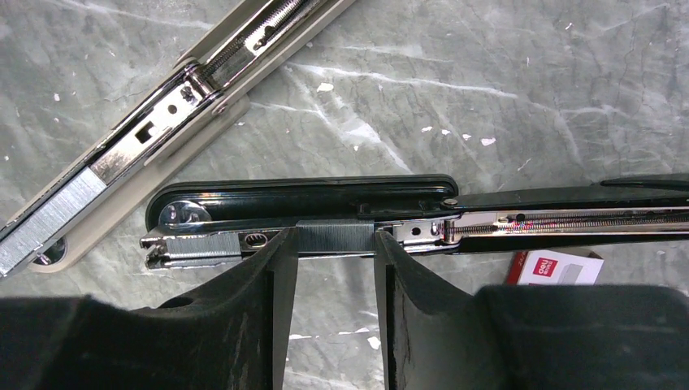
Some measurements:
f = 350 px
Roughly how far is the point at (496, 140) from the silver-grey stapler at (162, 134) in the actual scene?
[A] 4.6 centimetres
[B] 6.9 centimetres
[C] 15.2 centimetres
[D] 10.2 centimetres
C
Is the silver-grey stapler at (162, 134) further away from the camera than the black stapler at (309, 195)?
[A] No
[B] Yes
A
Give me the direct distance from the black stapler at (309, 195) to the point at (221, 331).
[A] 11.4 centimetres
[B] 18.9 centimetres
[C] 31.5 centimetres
A
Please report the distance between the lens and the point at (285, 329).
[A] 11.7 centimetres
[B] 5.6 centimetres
A
